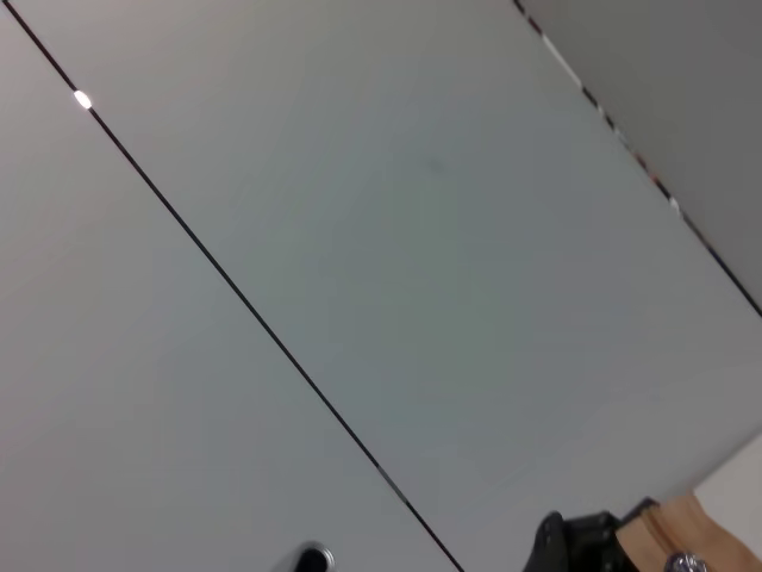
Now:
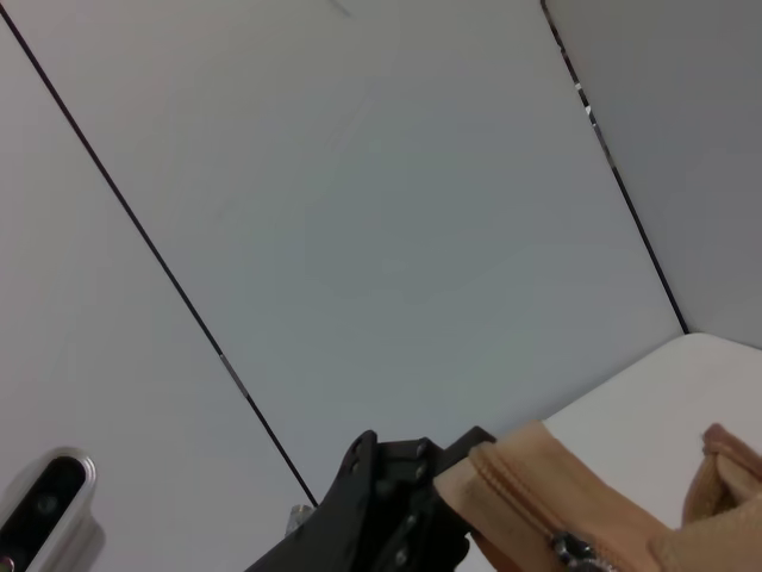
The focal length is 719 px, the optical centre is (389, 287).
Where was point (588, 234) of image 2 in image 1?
[700, 308]
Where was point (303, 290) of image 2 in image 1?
[441, 398]
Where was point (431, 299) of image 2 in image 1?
[560, 391]
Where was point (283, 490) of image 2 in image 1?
out of view
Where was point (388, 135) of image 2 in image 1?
[494, 252]
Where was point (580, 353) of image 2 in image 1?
[718, 423]
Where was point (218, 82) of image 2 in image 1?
[346, 236]
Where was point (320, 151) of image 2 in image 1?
[438, 276]
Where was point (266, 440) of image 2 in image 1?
[429, 541]
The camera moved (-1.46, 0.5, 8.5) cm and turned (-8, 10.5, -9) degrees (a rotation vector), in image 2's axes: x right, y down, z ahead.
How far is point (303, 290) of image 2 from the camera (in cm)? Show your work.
Match in image 1: (441, 398)
Lens distortion: small
Without the rotation = (441, 398) rotated by (8, -10.5, 9) degrees = (299, 294)
Parallax in x = 299 - 303 = -4 px, too small to triangulate
Depth by eye ~ 65.5 cm
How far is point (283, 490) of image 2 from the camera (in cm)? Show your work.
Match in image 1: out of view, so can't triangulate
Depth by eye ~ 68.9 cm
